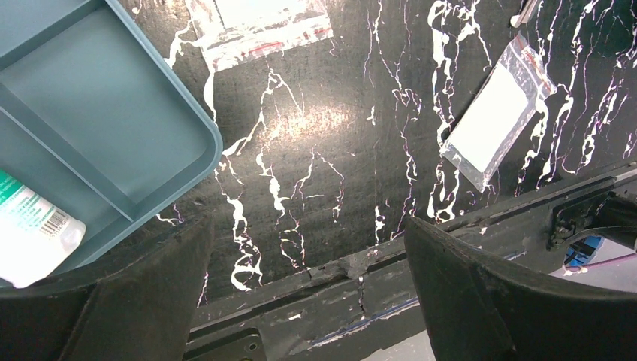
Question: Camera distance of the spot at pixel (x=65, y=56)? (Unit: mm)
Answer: 181 mm

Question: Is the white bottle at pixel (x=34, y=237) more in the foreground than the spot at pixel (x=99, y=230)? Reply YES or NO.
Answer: YES

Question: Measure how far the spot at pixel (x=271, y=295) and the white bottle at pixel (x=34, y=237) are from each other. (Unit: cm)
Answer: 18.7 cm

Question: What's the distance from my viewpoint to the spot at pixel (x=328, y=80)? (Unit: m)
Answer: 0.248 m

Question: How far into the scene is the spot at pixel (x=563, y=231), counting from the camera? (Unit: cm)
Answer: 44.3 cm

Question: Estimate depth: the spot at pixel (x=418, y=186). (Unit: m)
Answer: 0.322 m

